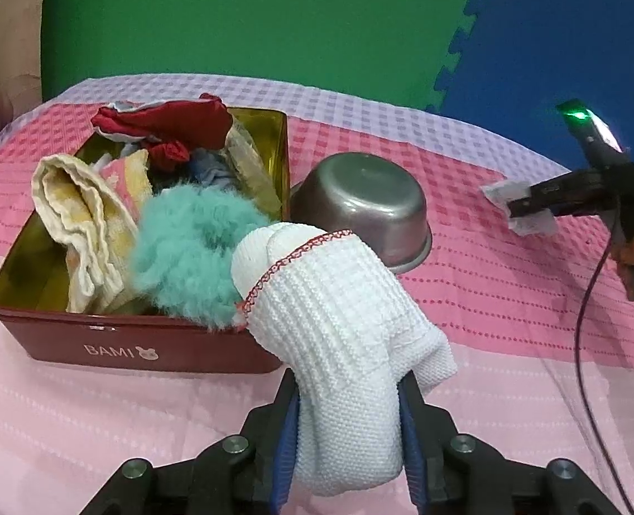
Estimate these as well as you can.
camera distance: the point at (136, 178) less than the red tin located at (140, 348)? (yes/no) no
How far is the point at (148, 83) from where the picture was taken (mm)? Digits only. 464
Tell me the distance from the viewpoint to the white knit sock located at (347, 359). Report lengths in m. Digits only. 0.097
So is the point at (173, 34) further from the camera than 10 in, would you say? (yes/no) yes
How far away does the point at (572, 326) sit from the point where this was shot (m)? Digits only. 0.262
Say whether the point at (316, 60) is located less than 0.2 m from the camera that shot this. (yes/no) no
